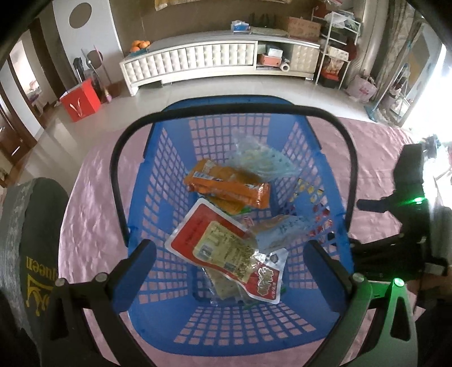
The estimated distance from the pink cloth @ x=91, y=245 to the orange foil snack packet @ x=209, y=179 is 24 centimeters.
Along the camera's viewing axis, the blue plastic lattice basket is 13 centimeters out.
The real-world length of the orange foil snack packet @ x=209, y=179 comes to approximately 11 centimeters.
